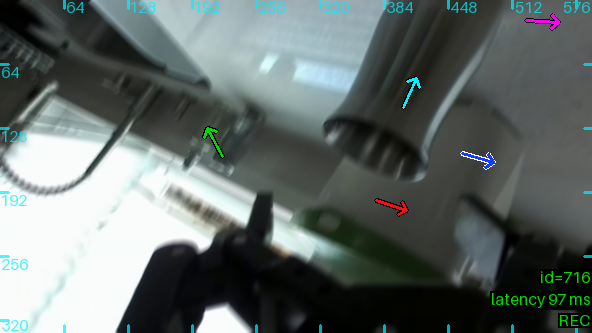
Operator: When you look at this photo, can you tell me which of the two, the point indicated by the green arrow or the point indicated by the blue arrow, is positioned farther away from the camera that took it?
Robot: The point indicated by the green arrow
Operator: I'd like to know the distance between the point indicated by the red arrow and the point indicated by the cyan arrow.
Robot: 144 millimetres
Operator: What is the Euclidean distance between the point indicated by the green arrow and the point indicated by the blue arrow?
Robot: 705 millimetres
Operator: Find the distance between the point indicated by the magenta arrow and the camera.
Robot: 261 millimetres
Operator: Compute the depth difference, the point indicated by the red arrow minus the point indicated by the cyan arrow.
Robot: 92 millimetres
